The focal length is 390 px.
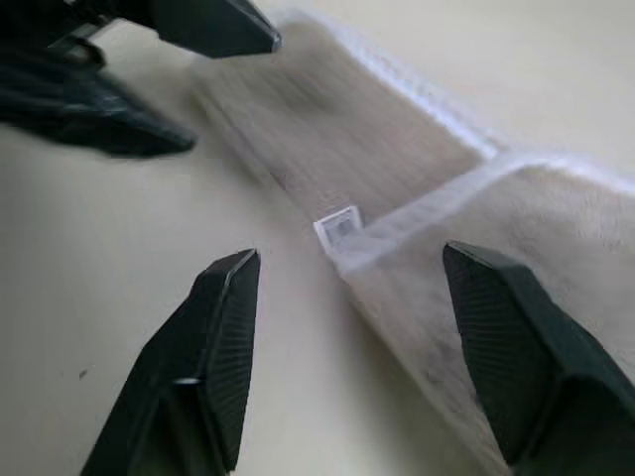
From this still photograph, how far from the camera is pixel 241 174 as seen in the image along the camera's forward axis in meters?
0.201

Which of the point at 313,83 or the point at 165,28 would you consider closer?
the point at 165,28

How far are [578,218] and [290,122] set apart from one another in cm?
14.4

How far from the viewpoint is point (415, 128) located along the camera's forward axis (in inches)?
8.05

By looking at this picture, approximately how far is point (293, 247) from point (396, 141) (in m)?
0.079

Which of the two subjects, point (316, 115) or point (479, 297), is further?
point (316, 115)

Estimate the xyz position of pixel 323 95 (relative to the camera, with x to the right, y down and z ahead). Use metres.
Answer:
(0.006, -0.081, 0.223)

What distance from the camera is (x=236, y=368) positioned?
0.072 metres

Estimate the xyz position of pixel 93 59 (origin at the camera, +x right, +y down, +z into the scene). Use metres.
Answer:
(-0.087, -0.071, 0.155)

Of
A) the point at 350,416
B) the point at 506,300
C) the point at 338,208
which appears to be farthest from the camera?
the point at 338,208

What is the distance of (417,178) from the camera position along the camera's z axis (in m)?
0.185

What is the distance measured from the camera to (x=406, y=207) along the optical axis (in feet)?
0.572

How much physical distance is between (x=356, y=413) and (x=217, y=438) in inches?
3.01

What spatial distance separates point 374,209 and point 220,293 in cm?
11.6

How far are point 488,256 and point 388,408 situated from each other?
0.229 feet

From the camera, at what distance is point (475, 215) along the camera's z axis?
167 millimetres

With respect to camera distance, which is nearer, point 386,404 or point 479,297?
point 479,297

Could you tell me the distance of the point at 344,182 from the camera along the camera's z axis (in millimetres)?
189

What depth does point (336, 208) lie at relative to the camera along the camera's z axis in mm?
180

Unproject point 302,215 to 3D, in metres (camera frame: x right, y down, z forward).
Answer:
(-0.005, -0.010, 0.182)

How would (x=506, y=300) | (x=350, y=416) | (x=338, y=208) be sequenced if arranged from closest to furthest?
(x=506, y=300), (x=350, y=416), (x=338, y=208)

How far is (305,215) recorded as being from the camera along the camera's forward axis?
0.181 meters
